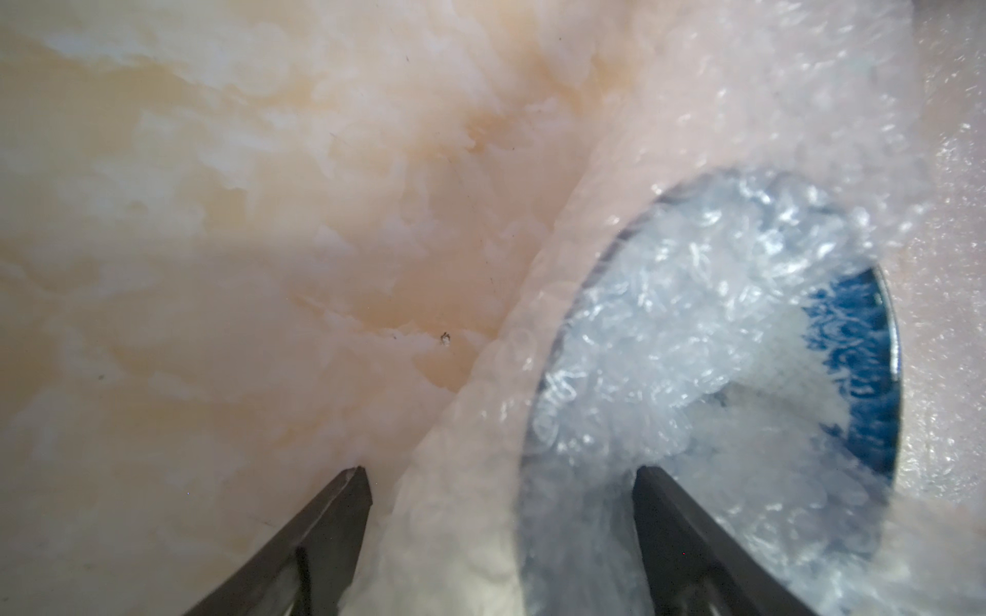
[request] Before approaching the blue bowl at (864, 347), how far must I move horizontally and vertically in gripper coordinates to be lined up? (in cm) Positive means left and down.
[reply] -10.0, -3.5
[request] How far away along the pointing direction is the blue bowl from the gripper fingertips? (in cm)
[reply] 1.5
